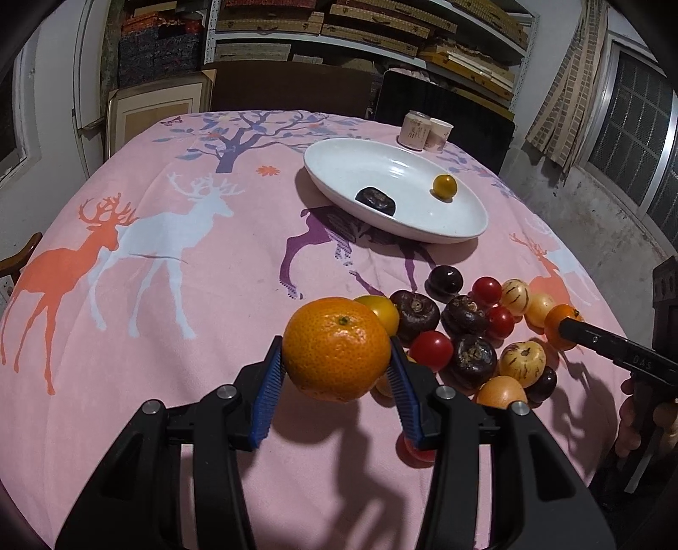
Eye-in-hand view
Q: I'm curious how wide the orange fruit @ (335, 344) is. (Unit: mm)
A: 45 millimetres.
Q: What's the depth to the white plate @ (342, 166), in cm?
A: 35 centimetres.
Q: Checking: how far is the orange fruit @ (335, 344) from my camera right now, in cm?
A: 10 centimetres.
